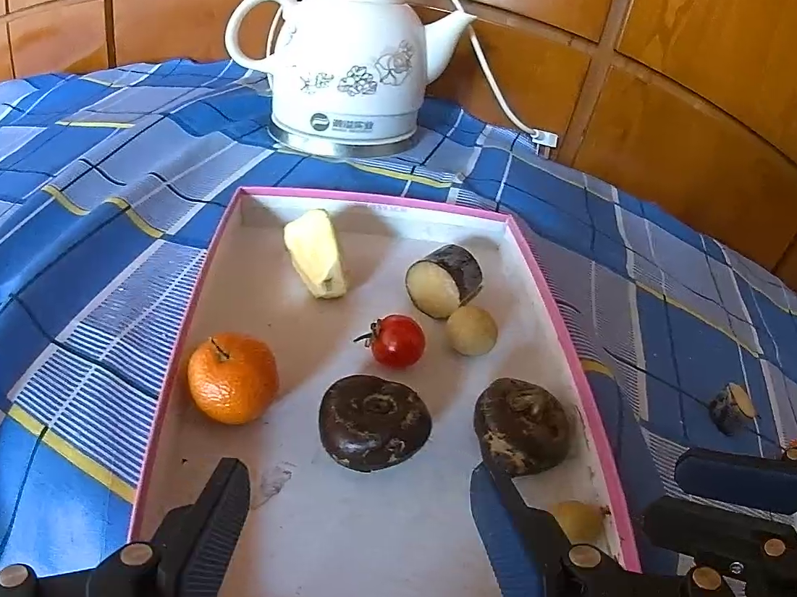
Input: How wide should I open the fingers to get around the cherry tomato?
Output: 2.7 centimeters.
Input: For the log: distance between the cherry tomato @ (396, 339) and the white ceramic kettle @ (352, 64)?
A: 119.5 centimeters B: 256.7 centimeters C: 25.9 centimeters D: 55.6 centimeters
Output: C
